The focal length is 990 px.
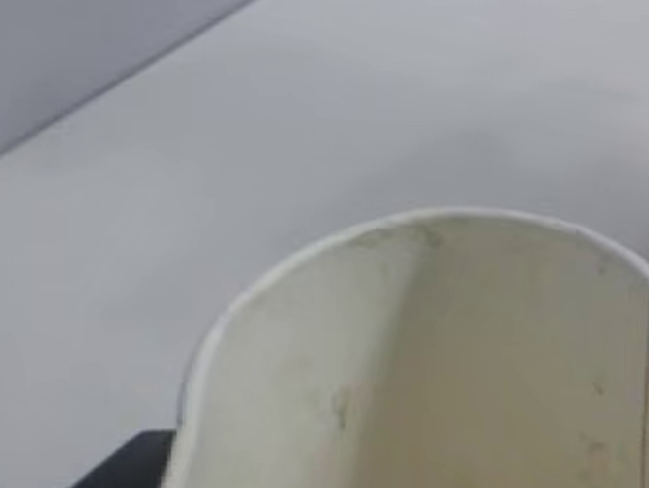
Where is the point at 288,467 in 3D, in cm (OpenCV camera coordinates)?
(-0.6, 3.6, 16.3)

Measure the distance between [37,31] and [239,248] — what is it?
12.0cm

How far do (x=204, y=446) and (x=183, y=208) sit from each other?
250mm

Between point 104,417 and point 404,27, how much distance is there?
0.729 feet

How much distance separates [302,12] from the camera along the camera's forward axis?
0.463m

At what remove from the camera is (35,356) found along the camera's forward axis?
0.351 metres

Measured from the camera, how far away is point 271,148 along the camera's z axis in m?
0.403

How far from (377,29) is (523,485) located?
0.309m

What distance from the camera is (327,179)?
0.389 metres

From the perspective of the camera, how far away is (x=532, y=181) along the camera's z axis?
0.376m

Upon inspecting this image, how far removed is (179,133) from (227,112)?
0.85 inches

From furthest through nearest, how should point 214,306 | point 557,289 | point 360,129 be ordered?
1. point 360,129
2. point 214,306
3. point 557,289

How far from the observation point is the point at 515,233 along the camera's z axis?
0.160 meters

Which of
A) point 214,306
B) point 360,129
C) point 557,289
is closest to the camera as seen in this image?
point 557,289

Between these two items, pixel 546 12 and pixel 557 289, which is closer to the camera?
pixel 557 289

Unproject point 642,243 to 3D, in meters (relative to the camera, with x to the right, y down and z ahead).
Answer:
(0.115, 0.000, 0.348)

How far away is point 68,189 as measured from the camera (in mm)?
398

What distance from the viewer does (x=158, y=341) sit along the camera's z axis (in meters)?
0.346

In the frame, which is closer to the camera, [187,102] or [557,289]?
[557,289]

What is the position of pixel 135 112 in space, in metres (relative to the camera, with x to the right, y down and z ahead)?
(-0.077, -0.054, 0.424)

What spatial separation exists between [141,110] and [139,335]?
0.381 ft

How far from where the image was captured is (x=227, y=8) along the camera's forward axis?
46.8 centimetres

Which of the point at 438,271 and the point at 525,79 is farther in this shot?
the point at 525,79
